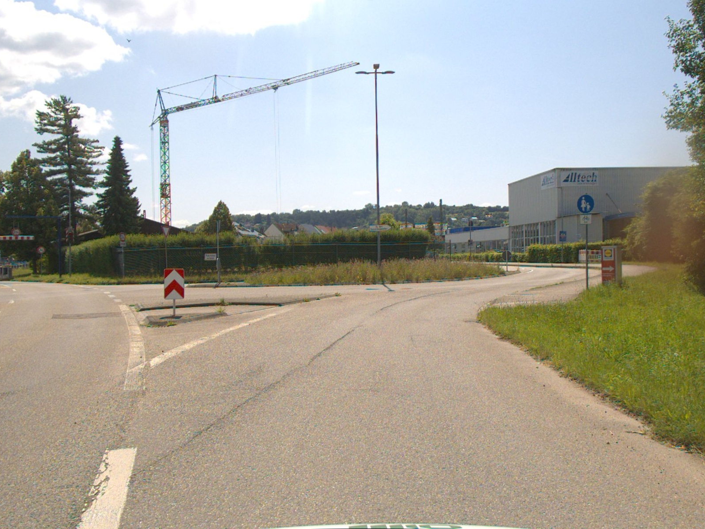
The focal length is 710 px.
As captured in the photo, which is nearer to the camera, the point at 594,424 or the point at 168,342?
the point at 594,424

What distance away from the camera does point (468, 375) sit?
955cm

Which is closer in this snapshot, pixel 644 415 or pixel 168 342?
pixel 644 415

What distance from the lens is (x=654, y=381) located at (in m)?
7.98

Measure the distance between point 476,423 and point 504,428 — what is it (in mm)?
318

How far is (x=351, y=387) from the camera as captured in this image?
28.8ft

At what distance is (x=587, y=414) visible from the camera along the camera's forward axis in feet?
23.4

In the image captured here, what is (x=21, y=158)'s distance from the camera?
3008 inches

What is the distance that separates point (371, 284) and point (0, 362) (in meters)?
23.9

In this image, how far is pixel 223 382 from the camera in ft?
29.6

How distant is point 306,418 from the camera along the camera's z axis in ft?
23.3

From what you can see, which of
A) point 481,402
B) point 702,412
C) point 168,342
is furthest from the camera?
point 168,342

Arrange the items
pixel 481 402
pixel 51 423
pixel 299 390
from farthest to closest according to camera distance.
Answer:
pixel 299 390, pixel 481 402, pixel 51 423

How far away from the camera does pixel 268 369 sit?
10.2 m

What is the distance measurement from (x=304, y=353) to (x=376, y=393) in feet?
12.8

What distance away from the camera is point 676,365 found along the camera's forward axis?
8989mm

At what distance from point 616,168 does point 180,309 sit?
61.4 m

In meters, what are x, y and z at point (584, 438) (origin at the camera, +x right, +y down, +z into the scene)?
(2.02, 1.44, 6.16)

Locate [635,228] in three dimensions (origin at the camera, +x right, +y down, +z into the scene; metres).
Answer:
(21.22, -2.56, 52.93)

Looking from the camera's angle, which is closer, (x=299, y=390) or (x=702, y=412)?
(x=702, y=412)

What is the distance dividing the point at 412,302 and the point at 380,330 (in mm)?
8253

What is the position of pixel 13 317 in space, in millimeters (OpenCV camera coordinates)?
(-9924, 1486, 21084)

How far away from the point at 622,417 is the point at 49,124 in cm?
8176
